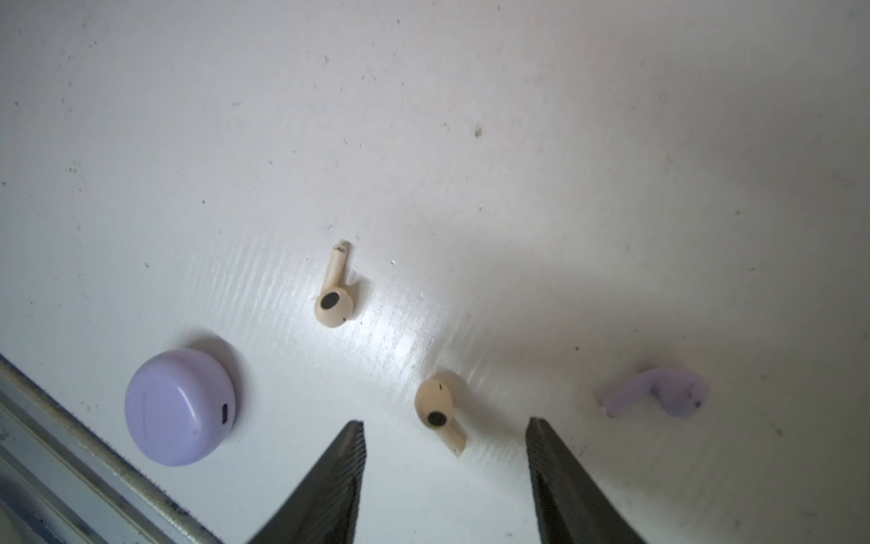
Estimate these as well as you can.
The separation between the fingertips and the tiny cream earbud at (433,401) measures 0.026 m.
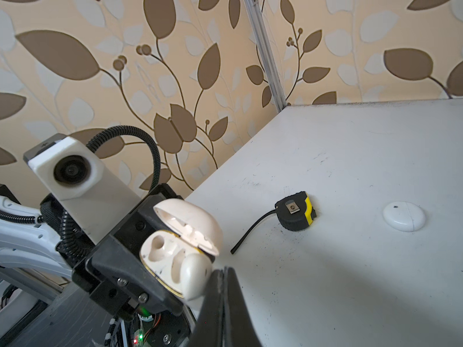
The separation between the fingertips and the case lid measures 0.036 m.
